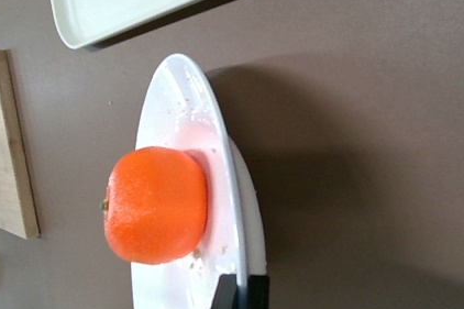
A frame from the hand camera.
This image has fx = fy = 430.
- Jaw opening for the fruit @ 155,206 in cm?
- 5.5 centimetres
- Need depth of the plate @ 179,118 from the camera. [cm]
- 24.8 centimetres
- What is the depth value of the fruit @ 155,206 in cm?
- 21.4 centimetres
